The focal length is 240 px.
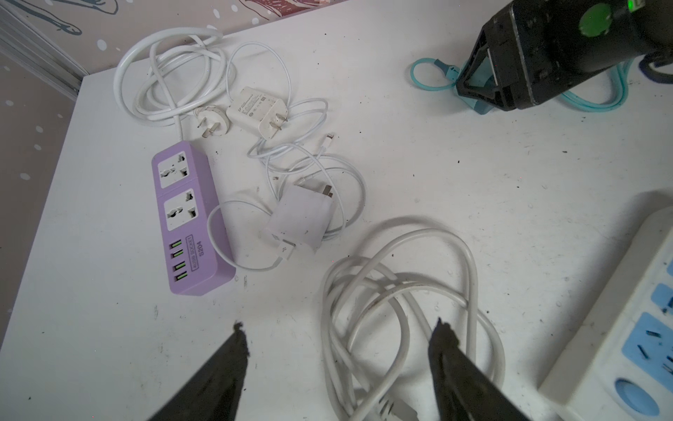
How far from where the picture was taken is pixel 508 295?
0.661 feet

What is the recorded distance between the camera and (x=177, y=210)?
0.245 metres

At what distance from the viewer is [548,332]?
0.188 metres

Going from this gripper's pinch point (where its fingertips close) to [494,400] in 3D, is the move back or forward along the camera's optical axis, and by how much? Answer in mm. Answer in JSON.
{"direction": "back", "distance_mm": 33}

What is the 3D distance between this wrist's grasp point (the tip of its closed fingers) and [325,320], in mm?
114

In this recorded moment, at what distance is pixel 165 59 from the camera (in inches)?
14.25

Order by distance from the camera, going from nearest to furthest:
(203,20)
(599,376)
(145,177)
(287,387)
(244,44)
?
(599,376) → (287,387) → (145,177) → (244,44) → (203,20)

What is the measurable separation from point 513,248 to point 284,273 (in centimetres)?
21.5

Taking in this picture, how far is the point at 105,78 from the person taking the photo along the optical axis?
15.22 inches

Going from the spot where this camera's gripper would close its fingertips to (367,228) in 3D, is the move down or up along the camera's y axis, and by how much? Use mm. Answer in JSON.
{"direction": "up", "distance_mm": 29}

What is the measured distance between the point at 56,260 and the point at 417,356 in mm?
417

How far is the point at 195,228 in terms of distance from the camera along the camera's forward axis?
0.764ft

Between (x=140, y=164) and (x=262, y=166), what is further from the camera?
(x=140, y=164)

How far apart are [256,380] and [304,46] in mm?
383

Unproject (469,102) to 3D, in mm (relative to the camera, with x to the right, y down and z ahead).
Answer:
(150, -107, 264)

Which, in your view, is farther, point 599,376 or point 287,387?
point 287,387

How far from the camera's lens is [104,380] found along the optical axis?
0.751 feet

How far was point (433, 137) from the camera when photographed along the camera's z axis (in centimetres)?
26.1

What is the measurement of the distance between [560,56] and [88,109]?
57.9 centimetres

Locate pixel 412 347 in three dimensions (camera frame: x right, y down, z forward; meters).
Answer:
(0.065, 0.112, 0.200)

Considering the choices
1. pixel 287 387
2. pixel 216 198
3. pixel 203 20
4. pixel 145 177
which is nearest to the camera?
pixel 287 387

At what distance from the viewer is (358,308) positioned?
216 mm

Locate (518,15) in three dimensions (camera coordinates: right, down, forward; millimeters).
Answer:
(120, -116, 154)

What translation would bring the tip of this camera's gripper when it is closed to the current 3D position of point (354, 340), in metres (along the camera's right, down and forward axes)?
(0.018, 0.058, 0.110)

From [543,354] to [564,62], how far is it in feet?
0.655

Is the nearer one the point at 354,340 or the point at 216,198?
the point at 354,340

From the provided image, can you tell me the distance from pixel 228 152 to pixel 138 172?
127mm
